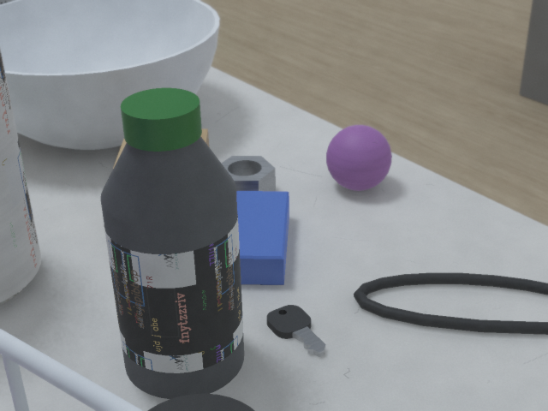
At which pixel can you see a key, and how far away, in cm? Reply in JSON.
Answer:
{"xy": [295, 327], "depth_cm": 38.8}

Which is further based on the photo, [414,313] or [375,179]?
[375,179]

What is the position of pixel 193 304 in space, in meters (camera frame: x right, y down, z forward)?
(-0.032, 0.040, 0.330)

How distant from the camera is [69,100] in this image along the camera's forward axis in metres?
0.493

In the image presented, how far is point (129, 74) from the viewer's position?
492 millimetres

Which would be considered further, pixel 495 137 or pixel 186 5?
pixel 495 137

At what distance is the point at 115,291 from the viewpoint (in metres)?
0.343

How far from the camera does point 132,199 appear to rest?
1.022ft

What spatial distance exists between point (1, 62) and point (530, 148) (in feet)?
5.651

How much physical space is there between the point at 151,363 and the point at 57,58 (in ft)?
1.173

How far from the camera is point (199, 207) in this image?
1.026 feet

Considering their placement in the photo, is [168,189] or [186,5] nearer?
[168,189]

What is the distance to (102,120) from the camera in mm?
510

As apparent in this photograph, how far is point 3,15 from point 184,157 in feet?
1.175

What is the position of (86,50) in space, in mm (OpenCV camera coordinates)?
(-146, -121, 641)

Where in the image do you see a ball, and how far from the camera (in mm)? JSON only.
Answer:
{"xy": [359, 157], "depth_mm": 481}

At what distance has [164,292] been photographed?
32.4 cm

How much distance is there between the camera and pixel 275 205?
0.458 meters

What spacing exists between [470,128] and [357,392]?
1.766 meters
